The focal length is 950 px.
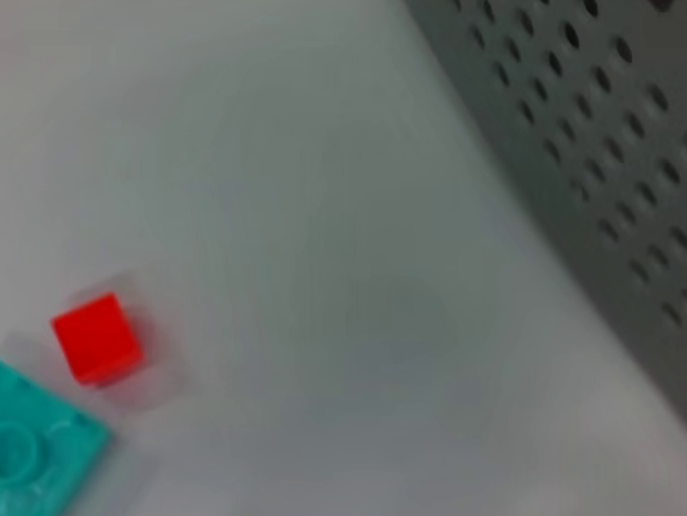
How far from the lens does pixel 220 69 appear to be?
0.800 feet

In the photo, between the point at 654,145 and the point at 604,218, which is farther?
the point at 604,218

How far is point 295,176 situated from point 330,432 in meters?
0.06

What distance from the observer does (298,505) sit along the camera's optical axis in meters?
0.21

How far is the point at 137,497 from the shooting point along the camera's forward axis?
0.695ft

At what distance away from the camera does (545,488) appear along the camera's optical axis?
0.711ft

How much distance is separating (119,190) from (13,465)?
0.07 meters

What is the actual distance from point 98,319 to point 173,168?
4.5cm

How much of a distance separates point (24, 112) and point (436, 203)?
0.11 m

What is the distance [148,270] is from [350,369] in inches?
2.13

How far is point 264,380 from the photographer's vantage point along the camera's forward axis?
8.69 inches

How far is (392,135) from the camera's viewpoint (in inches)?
9.47

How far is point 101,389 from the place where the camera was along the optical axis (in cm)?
21.8

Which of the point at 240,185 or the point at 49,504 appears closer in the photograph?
the point at 49,504

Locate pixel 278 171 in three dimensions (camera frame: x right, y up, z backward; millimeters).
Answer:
(-16, 22, -236)

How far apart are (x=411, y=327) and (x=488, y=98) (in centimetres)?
5.6

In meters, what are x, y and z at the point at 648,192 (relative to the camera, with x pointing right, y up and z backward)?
(0.054, 0.012, -0.174)

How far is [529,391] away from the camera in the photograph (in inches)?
8.78

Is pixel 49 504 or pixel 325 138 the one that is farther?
pixel 325 138

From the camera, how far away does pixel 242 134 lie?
239 mm

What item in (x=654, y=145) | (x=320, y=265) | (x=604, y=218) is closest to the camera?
(x=654, y=145)

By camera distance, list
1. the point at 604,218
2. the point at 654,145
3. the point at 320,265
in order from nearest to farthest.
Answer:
1. the point at 654,145
2. the point at 604,218
3. the point at 320,265

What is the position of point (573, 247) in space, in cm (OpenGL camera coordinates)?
(5.2, 0.3, -22.1)
